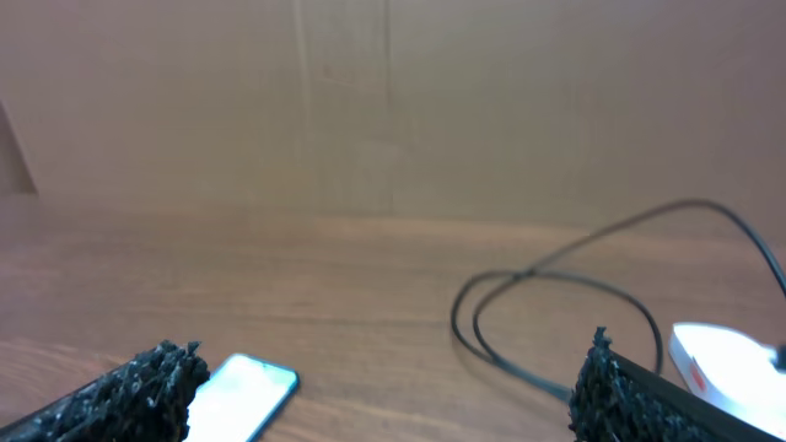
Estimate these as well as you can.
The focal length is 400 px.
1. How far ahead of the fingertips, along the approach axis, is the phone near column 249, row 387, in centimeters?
roughly 17.3 cm
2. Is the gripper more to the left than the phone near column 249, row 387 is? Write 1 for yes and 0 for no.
0
